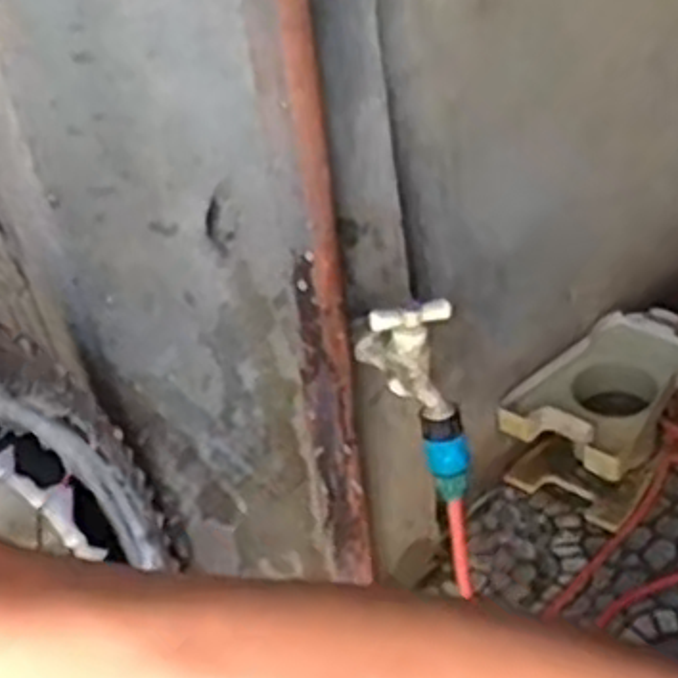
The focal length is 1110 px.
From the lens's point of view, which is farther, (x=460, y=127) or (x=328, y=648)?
(x=460, y=127)

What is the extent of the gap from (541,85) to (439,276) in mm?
211

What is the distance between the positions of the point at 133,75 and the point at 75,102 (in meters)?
0.040

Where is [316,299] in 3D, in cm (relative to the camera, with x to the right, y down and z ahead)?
(-1.5, -2.7, 79.4)

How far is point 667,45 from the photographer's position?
1173 mm

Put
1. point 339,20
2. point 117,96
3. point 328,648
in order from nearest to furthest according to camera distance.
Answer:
point 328,648 < point 117,96 < point 339,20

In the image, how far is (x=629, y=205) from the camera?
1271 mm

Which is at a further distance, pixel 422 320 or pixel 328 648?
pixel 422 320

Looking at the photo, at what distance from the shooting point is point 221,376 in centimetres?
85.4

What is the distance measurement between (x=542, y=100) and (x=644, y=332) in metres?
0.331

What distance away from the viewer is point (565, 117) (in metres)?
1.137

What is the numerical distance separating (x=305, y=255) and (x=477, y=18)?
359 millimetres

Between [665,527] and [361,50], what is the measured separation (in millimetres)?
647

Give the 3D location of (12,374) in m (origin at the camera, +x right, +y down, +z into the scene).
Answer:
(-0.175, 0.020, 0.614)

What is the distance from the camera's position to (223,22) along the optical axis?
73.7cm

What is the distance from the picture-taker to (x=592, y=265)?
1.278 metres

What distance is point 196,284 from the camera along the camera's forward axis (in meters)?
0.802

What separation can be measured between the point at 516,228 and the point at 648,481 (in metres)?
0.343

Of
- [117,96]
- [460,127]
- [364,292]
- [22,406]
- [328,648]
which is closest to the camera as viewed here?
[328,648]

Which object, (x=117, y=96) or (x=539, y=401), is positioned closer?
(x=117, y=96)

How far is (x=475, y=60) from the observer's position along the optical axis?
1.021 metres

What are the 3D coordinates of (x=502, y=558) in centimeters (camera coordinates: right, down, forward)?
(17.9, 24.0, 119.6)

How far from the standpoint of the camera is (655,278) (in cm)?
141.5
